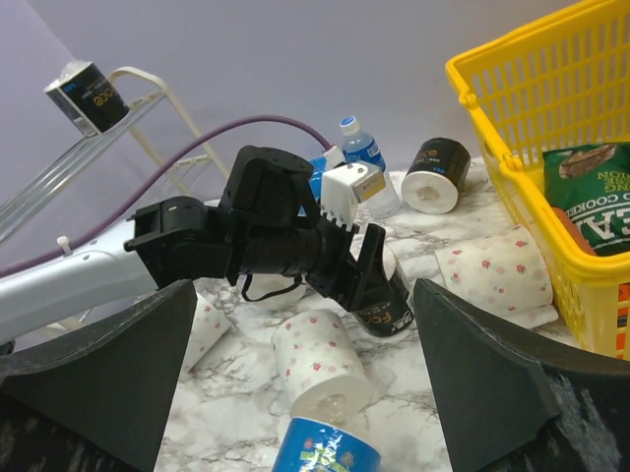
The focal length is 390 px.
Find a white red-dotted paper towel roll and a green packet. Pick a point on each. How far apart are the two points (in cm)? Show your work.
White red-dotted paper towel roll: at (327, 385), depth ≈ 45.8 cm
Green packet: at (587, 177), depth ≈ 52.9 cm
Offset across the image ≈ 44.5 cm
Depth offset = 52.9 − 45.8 = 7.1 cm
Distance = √(offset across the image² + depth offset²) = √(44.5² + 7.1²) = 45.1 cm
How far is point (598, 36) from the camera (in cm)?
54.7
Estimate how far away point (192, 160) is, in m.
0.891
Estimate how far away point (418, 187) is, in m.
0.684
